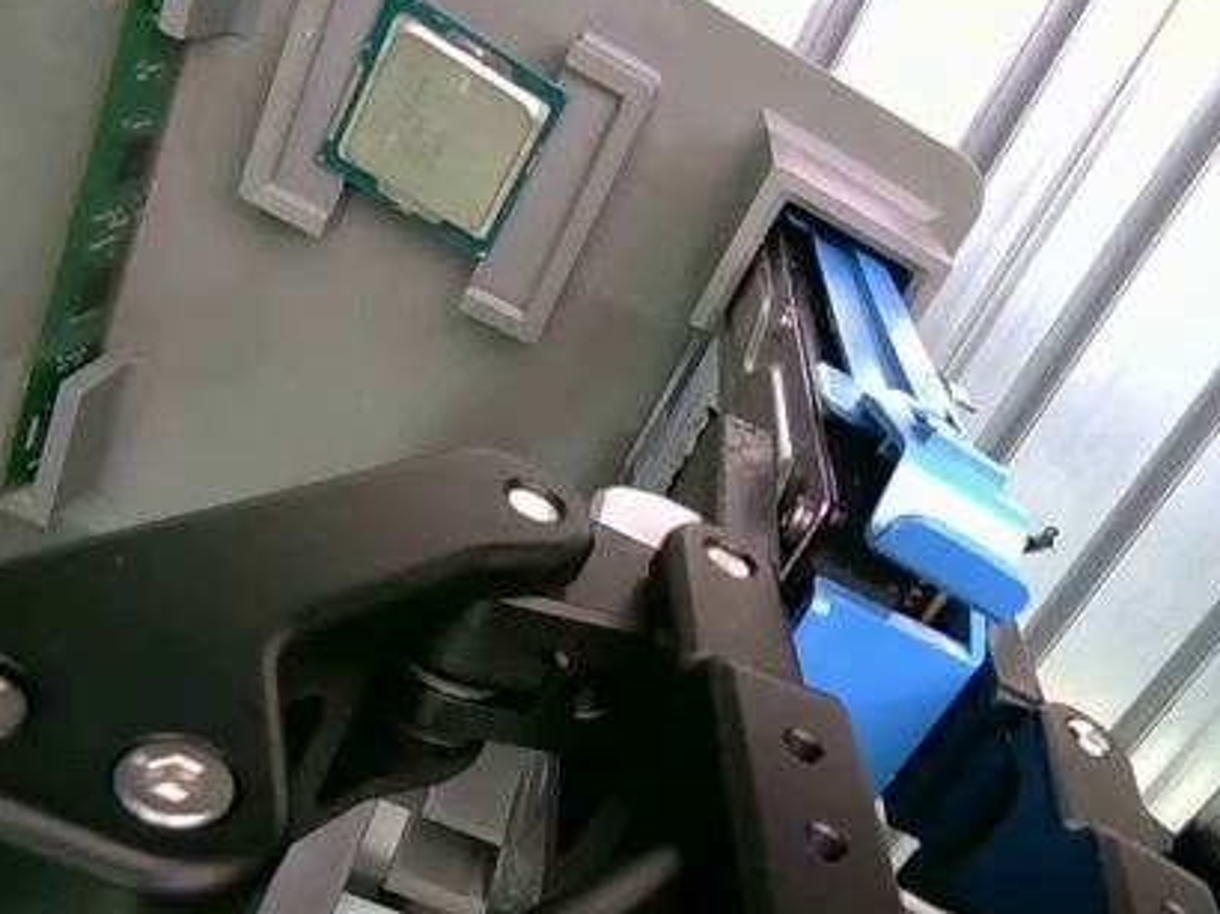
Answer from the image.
Which wording, closer to or farther from, turns 'the processor chip at (441, 123) is ___ the lens than the blue bracket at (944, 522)' into a correct statement?

farther from

If this photo were printed as a transparency, would the blue bracket appear on the right or left when viewed face-down?

left

Does a tool sliding straight from the blue bracket to the processor chip at (441, 123) move toward the image's right edge?

no

If depth is the z coordinate along the optical axis, pointing away from the lens, is the depth of the processor chip at (441, 123) lower than that of the blue bracket?

no

If y counts upward from the bottom of the image, does max(y of the processor chip at (441, 123), y of the blue bracket) equal the y of the processor chip at (441, 123)?

yes

